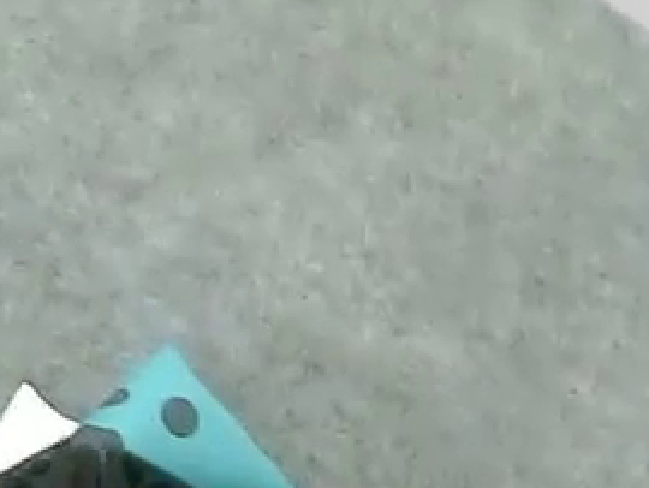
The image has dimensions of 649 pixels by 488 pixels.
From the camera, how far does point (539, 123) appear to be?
0.403 meters

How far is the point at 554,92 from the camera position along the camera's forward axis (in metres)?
0.409

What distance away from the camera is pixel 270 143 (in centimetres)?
34.6

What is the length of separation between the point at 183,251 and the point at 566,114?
16.2cm

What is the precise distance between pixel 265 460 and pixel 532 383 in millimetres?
125

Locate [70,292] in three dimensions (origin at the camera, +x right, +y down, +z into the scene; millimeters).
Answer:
(-72, 13, 303)

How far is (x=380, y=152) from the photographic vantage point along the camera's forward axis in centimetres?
36.6

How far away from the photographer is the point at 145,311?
31.2 centimetres

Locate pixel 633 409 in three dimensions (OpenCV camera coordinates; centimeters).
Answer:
(10.8, 5.9, 39.4)

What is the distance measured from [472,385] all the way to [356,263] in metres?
0.057

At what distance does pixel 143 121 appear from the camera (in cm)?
32.6

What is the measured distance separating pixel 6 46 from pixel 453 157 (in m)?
0.154

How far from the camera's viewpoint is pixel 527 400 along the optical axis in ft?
1.223

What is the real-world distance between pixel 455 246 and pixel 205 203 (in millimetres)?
91

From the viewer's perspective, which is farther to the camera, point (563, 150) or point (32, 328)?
point (563, 150)

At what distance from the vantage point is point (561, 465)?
1.225ft

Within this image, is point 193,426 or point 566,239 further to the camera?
point 566,239

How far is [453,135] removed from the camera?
1.254 ft

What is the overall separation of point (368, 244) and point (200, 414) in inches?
3.97

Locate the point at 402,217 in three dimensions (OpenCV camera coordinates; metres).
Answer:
(0.025, -0.008, 0.365)
